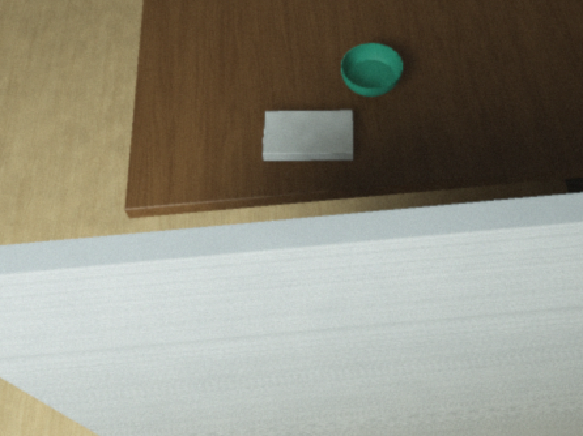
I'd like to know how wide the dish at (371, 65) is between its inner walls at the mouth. 3.8 inches.
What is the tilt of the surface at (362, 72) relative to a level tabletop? 0°.
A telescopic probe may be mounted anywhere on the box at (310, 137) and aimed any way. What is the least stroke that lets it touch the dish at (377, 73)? 1.4 inches.
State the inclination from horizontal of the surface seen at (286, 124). 0°.
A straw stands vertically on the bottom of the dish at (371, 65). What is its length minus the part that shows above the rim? 1.2 inches.
